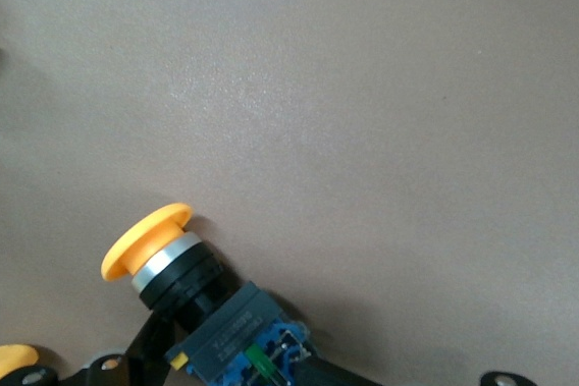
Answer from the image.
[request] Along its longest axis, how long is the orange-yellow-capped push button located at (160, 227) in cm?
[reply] Approx. 3.9 centimeters.
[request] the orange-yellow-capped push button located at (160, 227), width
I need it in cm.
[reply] Approx. 1.2 centimeters.
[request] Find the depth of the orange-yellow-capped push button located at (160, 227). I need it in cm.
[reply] Approx. 14.1 centimeters.
